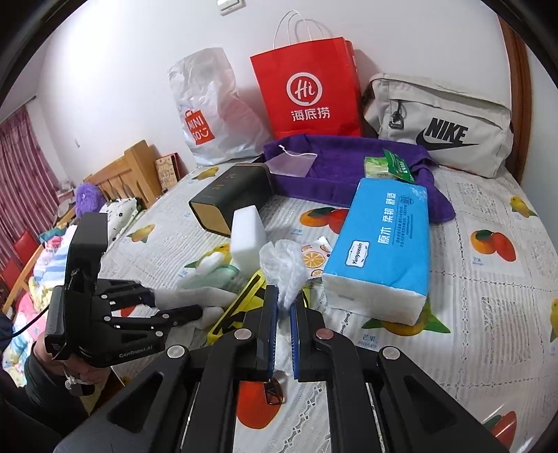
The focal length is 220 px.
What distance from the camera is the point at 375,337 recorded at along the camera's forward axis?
0.536 ft

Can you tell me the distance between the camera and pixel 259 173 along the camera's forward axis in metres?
0.33

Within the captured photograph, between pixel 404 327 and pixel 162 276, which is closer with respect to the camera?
pixel 404 327

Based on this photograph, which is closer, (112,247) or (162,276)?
(162,276)

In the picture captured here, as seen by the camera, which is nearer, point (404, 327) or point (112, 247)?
point (404, 327)

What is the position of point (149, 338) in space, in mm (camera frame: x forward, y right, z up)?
(143, -116, -88)

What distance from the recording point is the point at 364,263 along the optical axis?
159mm

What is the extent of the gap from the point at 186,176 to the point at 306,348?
635 mm

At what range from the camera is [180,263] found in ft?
0.97

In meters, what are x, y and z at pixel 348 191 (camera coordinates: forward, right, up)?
(0.288, 0.091, 0.065)

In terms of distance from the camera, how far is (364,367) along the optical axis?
6.3 centimetres

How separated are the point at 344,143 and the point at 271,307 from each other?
44.3 cm

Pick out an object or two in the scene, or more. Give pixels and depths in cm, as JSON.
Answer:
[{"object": "crinkly white plastic wad", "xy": [283, 261], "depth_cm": 12.0}, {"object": "blue tissue pack", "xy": [380, 244], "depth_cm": 16.7}]

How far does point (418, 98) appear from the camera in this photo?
0.966 feet

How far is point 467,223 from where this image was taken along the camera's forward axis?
0.723 feet

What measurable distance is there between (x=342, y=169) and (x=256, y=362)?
38.9 centimetres

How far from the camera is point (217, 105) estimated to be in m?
0.42

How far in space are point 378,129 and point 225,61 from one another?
41.4 cm
